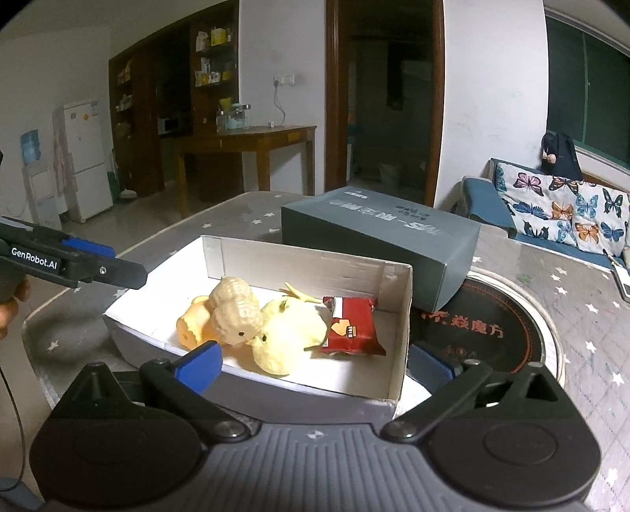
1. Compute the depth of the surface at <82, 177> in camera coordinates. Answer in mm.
2480 mm, roughly.
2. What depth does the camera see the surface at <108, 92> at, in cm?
The depth is 269.2 cm.
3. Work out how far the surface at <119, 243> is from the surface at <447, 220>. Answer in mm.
I get 2535 mm.
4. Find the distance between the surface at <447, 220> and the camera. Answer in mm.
The depth is 432 mm.
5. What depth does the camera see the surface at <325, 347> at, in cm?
I'd say 27.2 cm.
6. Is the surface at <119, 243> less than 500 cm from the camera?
Yep.
